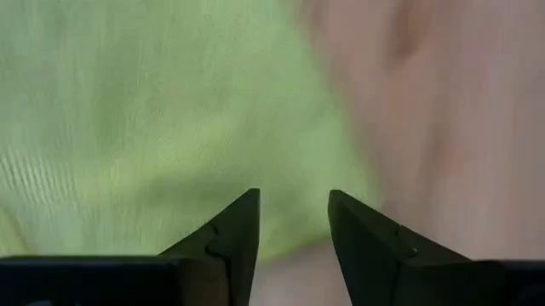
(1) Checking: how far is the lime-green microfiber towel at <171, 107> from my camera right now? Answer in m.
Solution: 0.121 m.
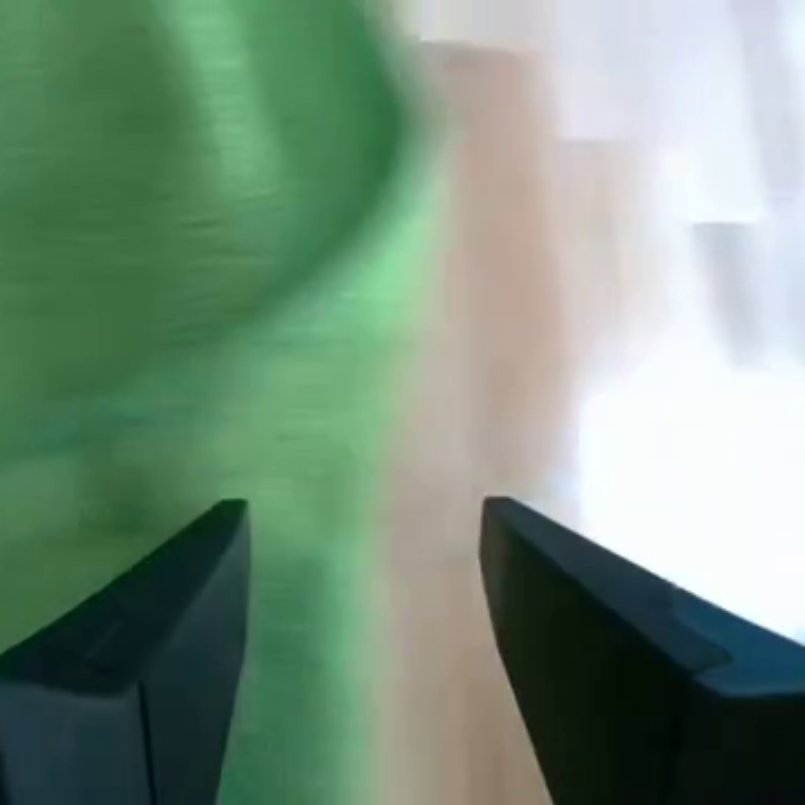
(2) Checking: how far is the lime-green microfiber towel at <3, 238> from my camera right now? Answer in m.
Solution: 0.127 m.
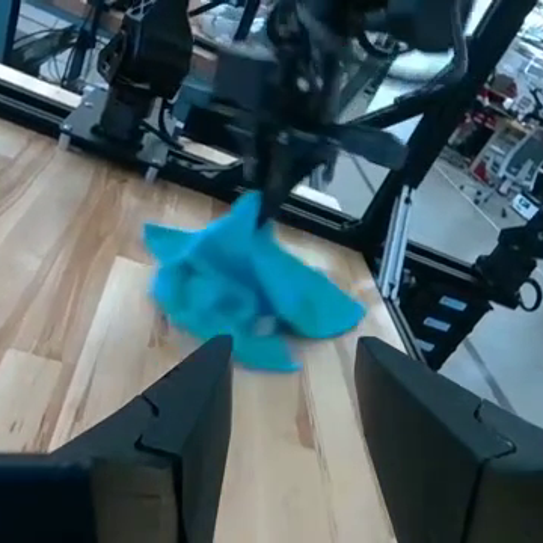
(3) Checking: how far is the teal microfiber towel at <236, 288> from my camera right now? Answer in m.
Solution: 0.406 m.
